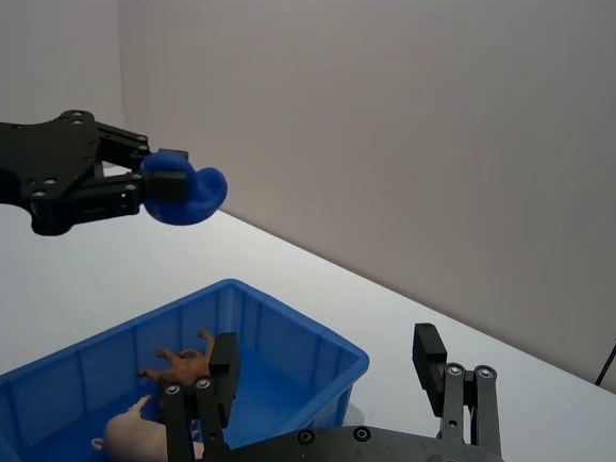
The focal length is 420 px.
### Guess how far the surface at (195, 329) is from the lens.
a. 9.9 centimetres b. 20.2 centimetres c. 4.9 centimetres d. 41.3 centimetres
d

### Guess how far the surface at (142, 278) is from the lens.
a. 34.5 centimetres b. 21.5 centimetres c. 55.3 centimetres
c

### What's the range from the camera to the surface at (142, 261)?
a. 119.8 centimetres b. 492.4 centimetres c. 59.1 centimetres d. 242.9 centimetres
c

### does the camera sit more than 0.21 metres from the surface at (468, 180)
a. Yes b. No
a

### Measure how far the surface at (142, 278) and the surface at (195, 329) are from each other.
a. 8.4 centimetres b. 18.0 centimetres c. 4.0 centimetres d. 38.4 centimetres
b

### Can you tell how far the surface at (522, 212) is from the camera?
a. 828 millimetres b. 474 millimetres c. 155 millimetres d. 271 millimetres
b

